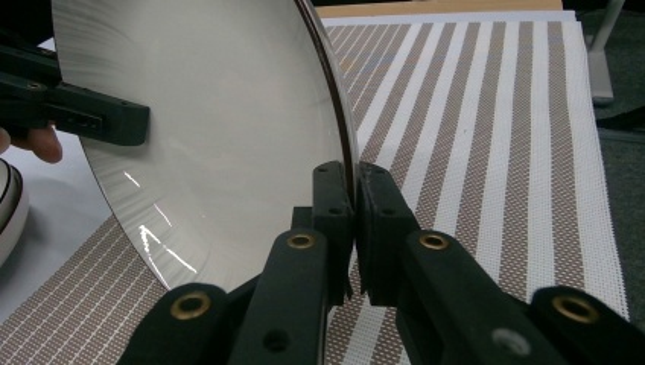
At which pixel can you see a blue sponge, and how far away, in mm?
I can't find the blue sponge in this picture.
